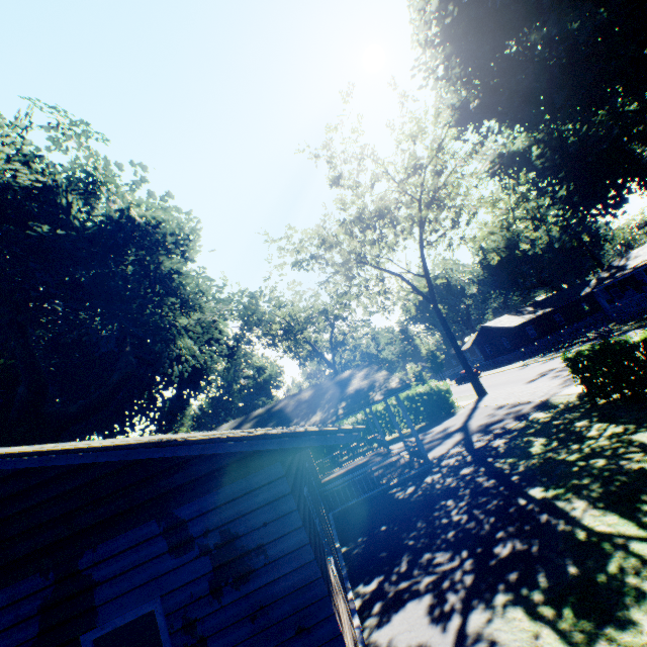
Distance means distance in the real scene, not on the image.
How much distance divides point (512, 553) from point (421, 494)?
18.1 feet

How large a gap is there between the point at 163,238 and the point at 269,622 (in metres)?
17.1

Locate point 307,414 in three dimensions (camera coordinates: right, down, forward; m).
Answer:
(-0.77, 4.48, 15.84)

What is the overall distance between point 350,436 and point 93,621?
4.14 metres

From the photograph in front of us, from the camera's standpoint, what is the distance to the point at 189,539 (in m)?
4.58

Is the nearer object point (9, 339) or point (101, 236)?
point (101, 236)

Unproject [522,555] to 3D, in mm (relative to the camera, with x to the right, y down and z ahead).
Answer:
(3888, 4541, 6332)

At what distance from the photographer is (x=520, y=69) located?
21.0 meters

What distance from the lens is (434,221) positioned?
29922 mm

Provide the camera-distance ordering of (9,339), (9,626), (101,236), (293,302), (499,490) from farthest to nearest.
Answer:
(293,302) → (9,339) → (101,236) → (499,490) → (9,626)

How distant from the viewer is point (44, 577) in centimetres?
437

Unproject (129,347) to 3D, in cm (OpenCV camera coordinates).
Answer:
(-1282, 157, 2142)

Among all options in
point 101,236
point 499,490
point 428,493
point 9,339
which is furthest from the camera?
point 9,339

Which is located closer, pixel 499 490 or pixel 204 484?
pixel 204 484

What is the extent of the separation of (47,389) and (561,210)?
38.3 meters

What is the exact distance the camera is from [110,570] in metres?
4.43

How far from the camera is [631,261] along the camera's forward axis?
3772 cm

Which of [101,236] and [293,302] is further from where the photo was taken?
[293,302]

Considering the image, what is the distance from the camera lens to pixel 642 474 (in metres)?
7.18

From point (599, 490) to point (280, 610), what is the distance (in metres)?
7.40

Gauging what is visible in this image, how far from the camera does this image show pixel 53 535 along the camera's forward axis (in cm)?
452

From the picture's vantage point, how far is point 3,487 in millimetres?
4656

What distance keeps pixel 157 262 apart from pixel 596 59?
27.9m
